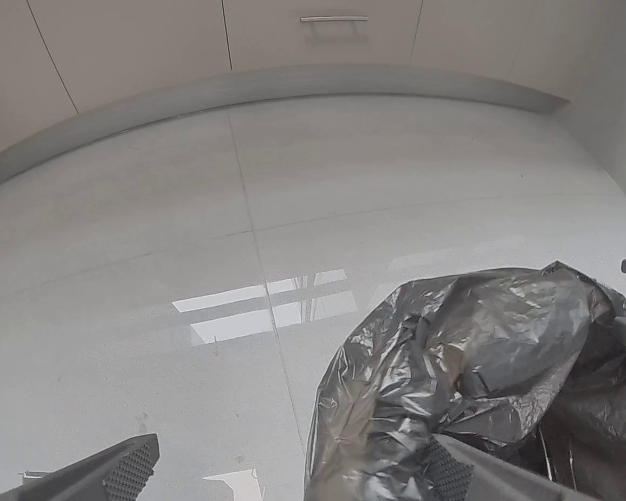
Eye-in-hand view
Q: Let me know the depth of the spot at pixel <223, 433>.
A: The depth is 26.1 cm.
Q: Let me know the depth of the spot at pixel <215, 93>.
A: The depth is 65.5 cm.
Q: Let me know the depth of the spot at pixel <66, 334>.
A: The depth is 31.2 cm.
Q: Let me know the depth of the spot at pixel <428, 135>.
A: The depth is 67.3 cm.
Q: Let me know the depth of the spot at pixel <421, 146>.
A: The depth is 63.9 cm.
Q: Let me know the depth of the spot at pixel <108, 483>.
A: The depth is 4.6 cm.
